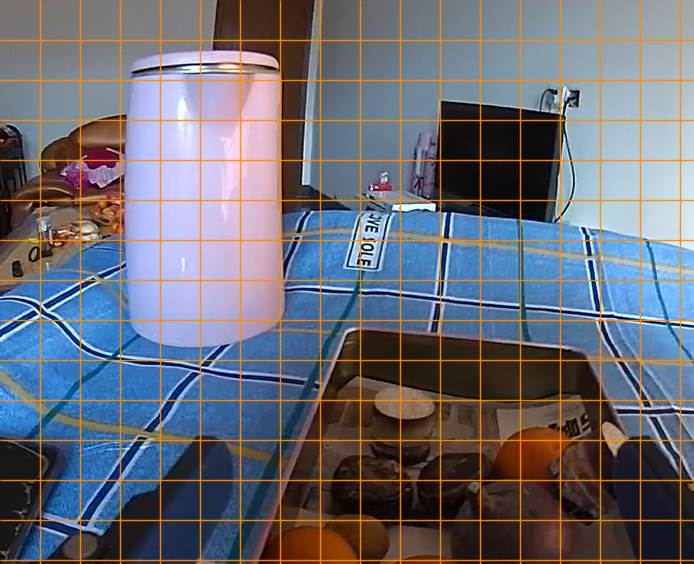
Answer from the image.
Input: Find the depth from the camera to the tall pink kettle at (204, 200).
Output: ~340 millimeters
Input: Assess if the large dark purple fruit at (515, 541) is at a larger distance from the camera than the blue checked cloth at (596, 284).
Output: nope
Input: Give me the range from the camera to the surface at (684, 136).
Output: ~1242 millimeters
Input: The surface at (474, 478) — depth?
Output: ~199 millimeters
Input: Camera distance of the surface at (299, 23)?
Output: ~4100 millimeters
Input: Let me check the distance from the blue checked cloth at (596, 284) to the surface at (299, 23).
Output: ~4397 millimeters
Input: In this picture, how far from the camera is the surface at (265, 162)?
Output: ~365 millimeters
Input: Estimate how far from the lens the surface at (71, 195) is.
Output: ~2849 millimeters
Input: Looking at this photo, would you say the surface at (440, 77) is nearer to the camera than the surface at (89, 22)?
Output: yep
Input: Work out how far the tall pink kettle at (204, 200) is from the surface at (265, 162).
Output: ~56 millimeters
